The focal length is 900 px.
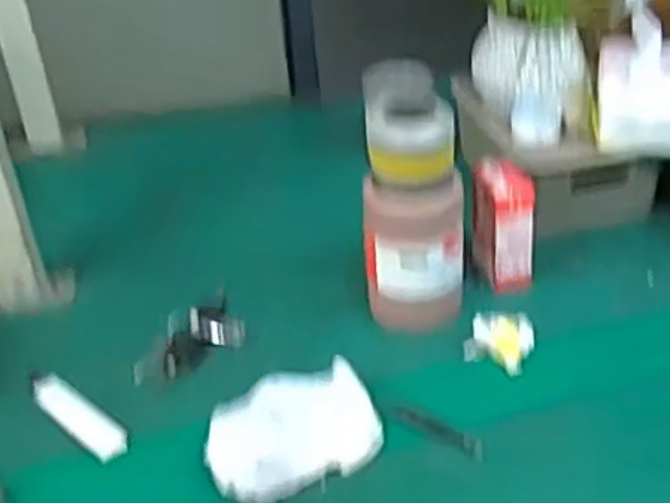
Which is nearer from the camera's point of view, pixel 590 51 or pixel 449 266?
pixel 449 266

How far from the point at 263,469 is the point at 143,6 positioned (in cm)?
208.7

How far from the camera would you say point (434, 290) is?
0.790 meters

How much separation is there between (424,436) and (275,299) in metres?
0.235

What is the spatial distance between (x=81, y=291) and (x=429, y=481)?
410mm

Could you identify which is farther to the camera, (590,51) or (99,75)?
(99,75)

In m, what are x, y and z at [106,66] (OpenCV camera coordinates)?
(-0.599, -0.497, 2.540)

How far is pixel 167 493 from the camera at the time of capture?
68.7cm

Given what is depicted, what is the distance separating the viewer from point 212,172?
122.7 centimetres

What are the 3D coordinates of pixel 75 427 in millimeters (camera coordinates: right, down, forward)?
(-200, 139, 749)

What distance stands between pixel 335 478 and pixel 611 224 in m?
0.439

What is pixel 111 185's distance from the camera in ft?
3.864

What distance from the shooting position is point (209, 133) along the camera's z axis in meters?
1.264

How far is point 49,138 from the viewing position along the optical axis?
117.0 cm

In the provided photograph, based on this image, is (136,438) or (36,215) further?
(36,215)

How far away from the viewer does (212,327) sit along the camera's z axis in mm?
828

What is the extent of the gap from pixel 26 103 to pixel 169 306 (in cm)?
40.6

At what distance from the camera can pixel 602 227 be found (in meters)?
0.932

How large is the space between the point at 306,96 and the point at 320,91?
0.021m

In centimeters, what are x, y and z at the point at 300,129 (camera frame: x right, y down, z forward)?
(-4.5, -17.3, 129.5)

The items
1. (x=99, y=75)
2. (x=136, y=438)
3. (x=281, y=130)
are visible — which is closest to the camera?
(x=136, y=438)

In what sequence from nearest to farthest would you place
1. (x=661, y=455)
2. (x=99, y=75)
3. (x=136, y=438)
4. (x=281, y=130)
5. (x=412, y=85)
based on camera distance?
(x=661, y=455)
(x=136, y=438)
(x=412, y=85)
(x=281, y=130)
(x=99, y=75)

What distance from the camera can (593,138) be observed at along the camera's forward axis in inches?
36.35
